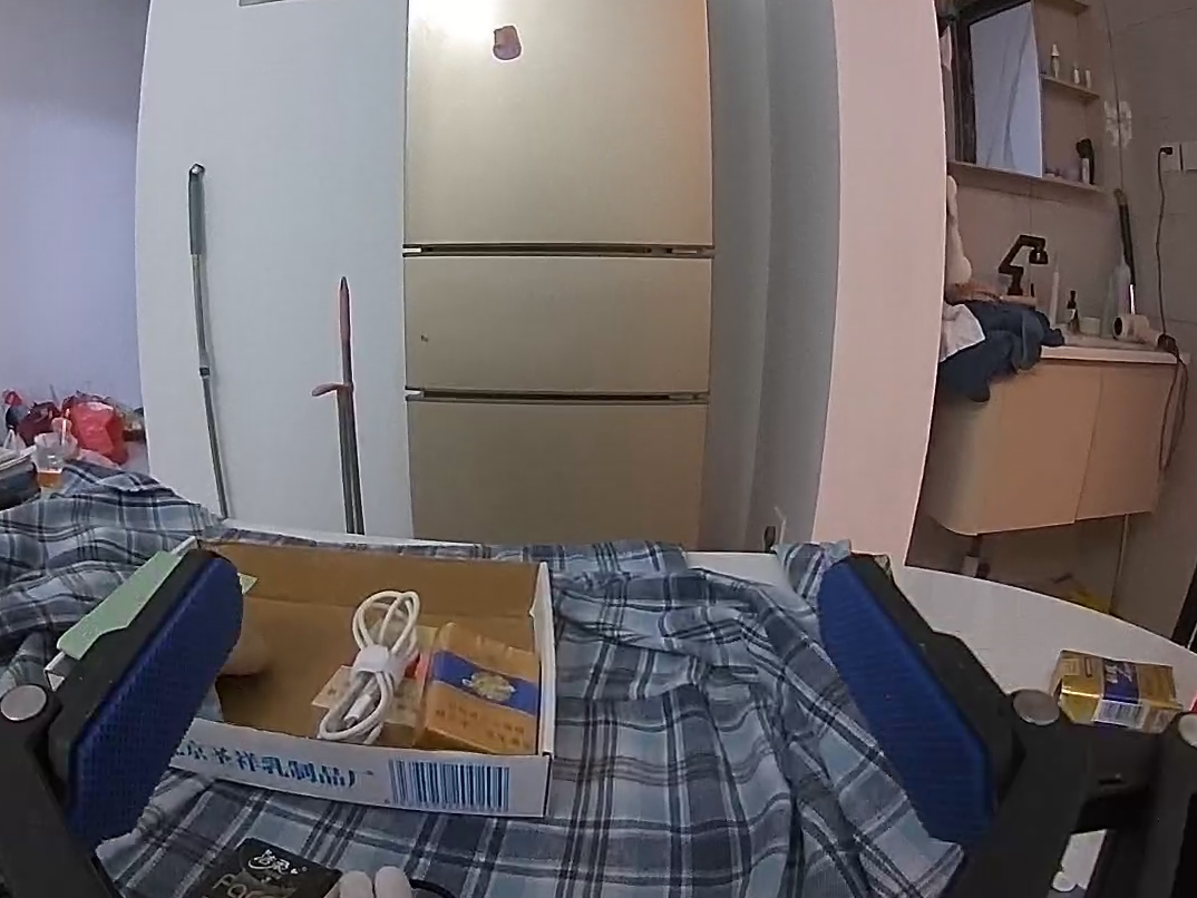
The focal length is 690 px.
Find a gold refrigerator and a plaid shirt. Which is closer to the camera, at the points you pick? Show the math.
Gold refrigerator: at (561, 89), depth ≈ 107.8 cm
Plaid shirt: at (728, 869), depth ≈ 20.7 cm
Depths: 20.7 < 107.8
Answer: plaid shirt
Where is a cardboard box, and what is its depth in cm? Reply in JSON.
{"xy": [307, 592], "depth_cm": 41.6}
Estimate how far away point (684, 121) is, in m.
1.073
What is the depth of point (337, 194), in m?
1.643
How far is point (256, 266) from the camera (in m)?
1.686
